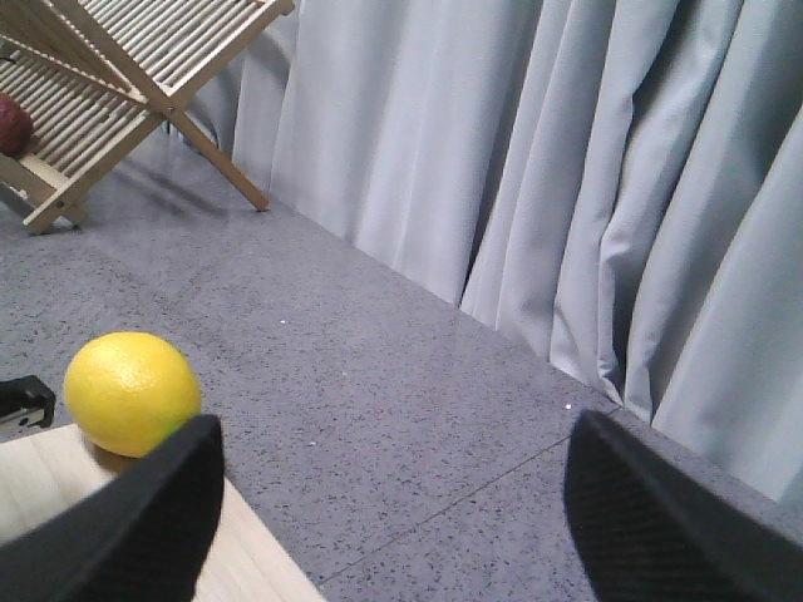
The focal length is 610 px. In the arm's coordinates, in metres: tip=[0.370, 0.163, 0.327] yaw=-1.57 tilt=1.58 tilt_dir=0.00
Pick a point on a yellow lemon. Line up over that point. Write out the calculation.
Yellow lemon: pixel (132, 393)
Going straight down, the gripper lands: below the picture
Gap right in the picture ≈ -0.124 m
Gap up in the picture ≈ 0.190 m
Picture right, in the arm's axes = (cos(yaw), sin(yaw)) = (cos(-1.57), sin(-1.57)) = (0.001, -1.000)
Picture up, in the arm's axes = (-sin(yaw), cos(yaw)) = (1.000, 0.001)
Move = gap right · picture right + gap up · picture up = -0.124 · (0.001, -1.000) + 0.190 · (1.000, 0.001) = (0.190, 0.124) m
Goal = tip + move = (0.370, 0.163) + (0.190, 0.124) = (0.560, 0.287) m
Length of the move = √(0.190² + 0.124²) = 0.227 m
Lined up before moving (within 0.02 m)? 0.227 ≥ 0.02, so no
